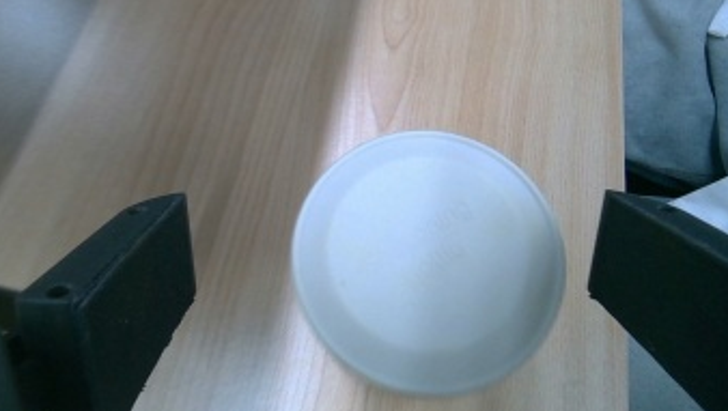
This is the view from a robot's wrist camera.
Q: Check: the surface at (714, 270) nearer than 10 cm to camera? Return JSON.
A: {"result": true}
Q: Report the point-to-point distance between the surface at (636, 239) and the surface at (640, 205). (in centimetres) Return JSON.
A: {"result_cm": 0.6}
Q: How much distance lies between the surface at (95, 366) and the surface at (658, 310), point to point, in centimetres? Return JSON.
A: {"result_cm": 9.1}
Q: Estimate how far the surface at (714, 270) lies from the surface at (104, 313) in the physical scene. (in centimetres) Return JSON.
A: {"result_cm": 9.0}
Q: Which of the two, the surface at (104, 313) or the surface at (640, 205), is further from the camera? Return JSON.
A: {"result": "surface at (640, 205)"}
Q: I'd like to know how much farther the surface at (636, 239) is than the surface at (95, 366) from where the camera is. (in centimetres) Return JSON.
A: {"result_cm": 2.8}
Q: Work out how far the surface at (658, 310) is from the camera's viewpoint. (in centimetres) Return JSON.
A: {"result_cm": 8.6}
